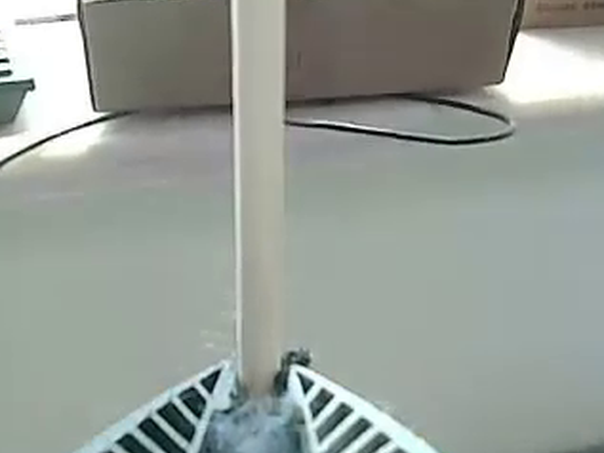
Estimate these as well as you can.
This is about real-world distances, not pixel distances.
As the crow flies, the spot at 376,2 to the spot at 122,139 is 121 millimeters.
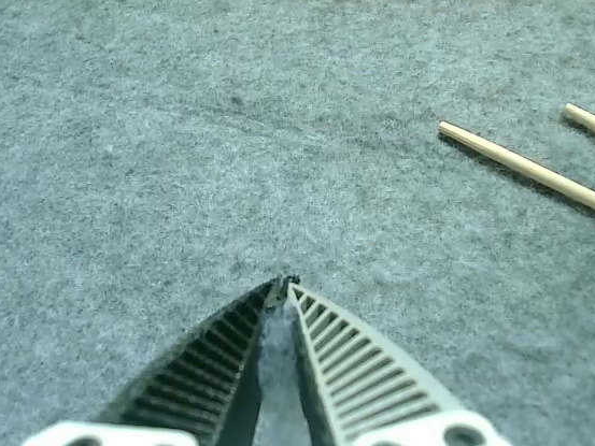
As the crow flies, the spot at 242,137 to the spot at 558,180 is 127 millimeters.
